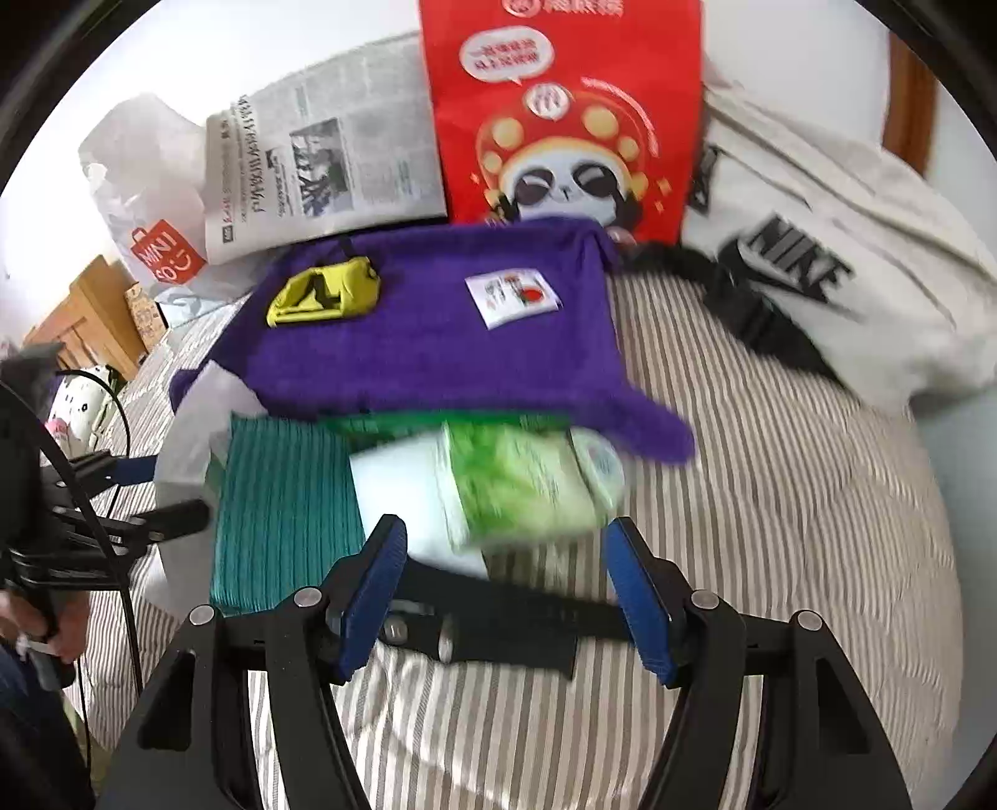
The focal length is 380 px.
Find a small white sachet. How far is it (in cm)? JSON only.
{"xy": [512, 295], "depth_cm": 29.6}
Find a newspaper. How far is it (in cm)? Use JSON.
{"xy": [323, 174], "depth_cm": 29.2}
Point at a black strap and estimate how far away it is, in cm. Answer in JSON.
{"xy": [498, 629], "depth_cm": 15.4}
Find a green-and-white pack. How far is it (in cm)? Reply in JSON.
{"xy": [516, 480], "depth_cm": 16.3}
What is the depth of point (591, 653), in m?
0.155
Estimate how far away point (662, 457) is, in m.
0.207
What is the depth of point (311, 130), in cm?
25.5
